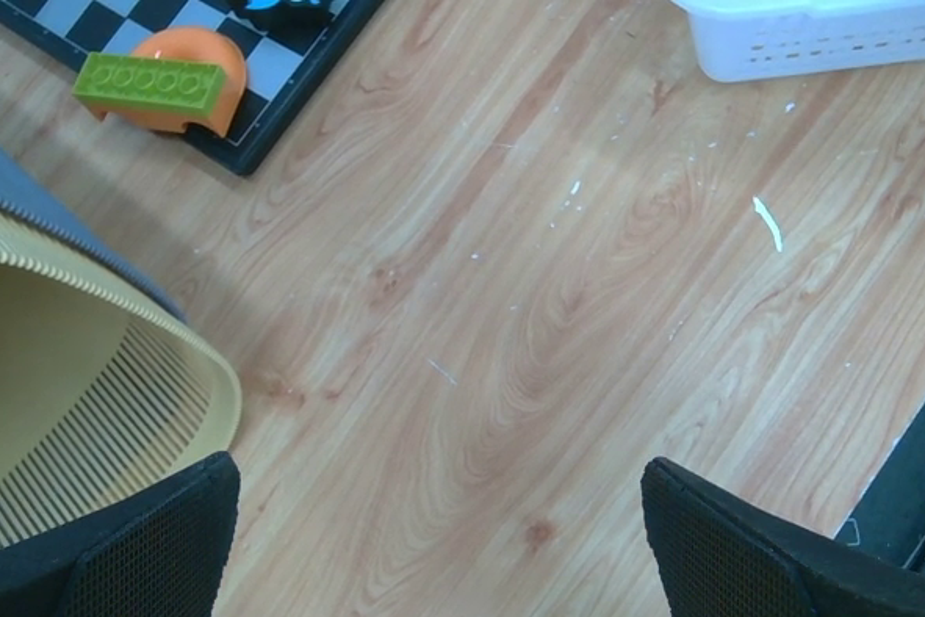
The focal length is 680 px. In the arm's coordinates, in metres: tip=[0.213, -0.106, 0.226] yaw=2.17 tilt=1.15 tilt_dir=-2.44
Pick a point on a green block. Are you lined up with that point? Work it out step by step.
Green block: at (122, 82)
Where the gripper would land if lowered straight down: (535, 524)
Gap right in the picture ~ -0.245 m
Gap up in the picture ~ 0.267 m
Picture right, in the arm's axes = (cos(yaw), sin(yaw)) = (cos(2.17), sin(2.17)) = (-0.564, 0.826)
Picture up, in the arm's axes = (-sin(yaw), cos(yaw)) = (-0.826, -0.564)
Move = gap right * picture right + gap up * picture up = -0.245 * (-0.564, 0.826) + 0.267 * (-0.826, -0.564) = (-0.082, -0.353) m
Target = tip + move = (0.213, -0.106) + (-0.082, -0.353) = (0.131, -0.459) m
Distance to move = sqrt((-0.082)**2 + (-0.353)**2) = 0.362 m
Lined up (within 0.02 m)? 0.362 >= 0.02, so no
